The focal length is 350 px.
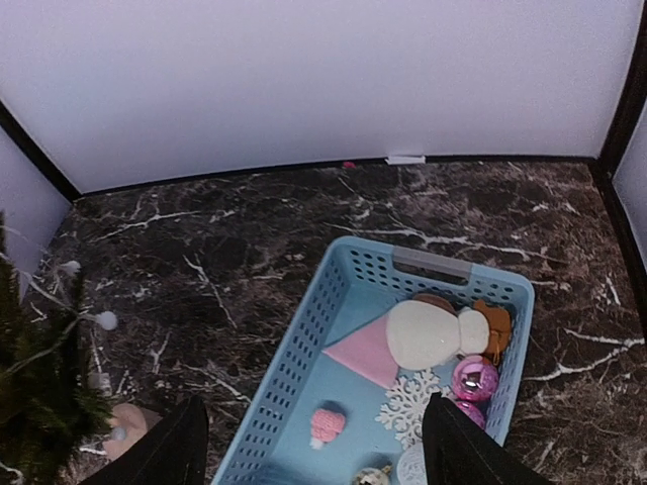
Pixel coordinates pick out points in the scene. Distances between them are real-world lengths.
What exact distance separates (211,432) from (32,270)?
2.209 ft

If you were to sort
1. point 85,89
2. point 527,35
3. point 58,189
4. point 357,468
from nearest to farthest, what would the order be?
1. point 357,468
2. point 527,35
3. point 85,89
4. point 58,189

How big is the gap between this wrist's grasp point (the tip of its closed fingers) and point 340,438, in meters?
0.265

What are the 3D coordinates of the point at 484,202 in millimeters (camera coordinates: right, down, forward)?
(236, -56, 438)

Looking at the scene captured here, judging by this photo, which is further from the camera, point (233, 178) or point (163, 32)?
point (233, 178)

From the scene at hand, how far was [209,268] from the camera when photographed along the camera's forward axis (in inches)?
19.36

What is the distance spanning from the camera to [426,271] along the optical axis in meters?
0.402

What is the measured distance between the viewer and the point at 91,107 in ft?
1.770

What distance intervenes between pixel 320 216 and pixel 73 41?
52.1 cm

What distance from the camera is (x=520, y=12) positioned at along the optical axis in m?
0.310

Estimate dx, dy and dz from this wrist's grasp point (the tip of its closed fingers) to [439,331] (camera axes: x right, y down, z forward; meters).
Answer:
(0.122, 0.035, 0.223)

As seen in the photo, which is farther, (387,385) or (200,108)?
(200,108)

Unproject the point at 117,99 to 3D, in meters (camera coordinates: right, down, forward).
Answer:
(-0.356, -0.260, 0.521)

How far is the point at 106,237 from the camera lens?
23.91 inches

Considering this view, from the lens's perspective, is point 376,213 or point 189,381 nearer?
point 189,381

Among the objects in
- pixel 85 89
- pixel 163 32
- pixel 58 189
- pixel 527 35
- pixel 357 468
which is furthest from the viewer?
pixel 58 189

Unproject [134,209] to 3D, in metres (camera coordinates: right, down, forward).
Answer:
(-0.360, -0.068, 0.631)

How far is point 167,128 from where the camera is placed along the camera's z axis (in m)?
0.571

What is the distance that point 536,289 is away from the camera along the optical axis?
35.0 cm

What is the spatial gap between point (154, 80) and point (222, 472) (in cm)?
55.5

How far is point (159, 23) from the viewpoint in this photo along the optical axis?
399 millimetres

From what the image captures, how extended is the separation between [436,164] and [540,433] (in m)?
0.395

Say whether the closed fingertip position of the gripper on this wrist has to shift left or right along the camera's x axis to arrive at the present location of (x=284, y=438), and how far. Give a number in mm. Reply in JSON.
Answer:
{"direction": "left", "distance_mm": 32}

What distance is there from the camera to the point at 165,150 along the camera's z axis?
0.617 m

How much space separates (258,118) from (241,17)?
175 millimetres

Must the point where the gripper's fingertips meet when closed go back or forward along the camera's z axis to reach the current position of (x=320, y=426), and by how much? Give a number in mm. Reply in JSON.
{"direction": "forward", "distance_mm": 217}

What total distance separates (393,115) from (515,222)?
23.5 centimetres
